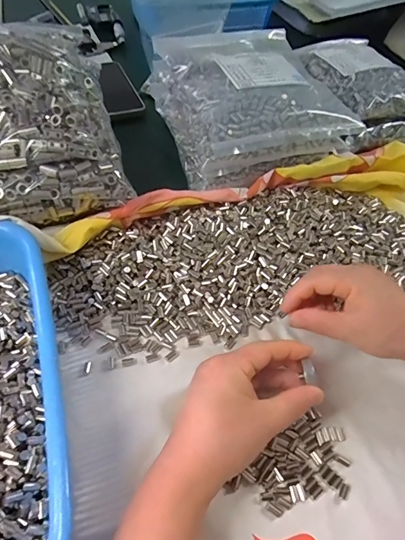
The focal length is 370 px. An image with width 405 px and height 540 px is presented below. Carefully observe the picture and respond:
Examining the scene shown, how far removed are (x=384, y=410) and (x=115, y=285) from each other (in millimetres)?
268

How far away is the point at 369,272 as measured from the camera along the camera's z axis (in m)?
0.30

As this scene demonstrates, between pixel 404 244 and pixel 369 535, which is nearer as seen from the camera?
pixel 369 535

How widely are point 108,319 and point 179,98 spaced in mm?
293

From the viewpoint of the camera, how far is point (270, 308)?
374 mm

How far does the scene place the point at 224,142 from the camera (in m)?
0.39

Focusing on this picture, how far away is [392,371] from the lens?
0.34 m

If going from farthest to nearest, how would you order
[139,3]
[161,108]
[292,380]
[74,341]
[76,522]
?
1. [139,3]
2. [161,108]
3. [74,341]
4. [292,380]
5. [76,522]

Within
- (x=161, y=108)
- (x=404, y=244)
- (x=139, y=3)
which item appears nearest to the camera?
(x=404, y=244)

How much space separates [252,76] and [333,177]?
0.504 ft

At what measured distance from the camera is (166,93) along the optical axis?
1.634 feet

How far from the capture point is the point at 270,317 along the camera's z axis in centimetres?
37.0

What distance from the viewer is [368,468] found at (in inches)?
11.62

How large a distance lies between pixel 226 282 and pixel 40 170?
0.20 m

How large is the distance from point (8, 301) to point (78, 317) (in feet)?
0.20

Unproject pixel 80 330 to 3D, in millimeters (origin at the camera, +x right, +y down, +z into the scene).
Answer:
(-112, 56, 344)

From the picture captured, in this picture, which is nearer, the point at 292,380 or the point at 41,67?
the point at 292,380

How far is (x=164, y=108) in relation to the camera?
510 mm

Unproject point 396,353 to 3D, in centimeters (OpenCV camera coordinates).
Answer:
(14.9, 6.4, 28.7)

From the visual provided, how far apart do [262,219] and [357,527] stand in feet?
0.95

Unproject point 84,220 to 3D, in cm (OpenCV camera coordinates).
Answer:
(-11.7, -5.0, 37.1)

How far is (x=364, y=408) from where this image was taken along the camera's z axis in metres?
0.32

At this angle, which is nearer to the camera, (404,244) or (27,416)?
(27,416)
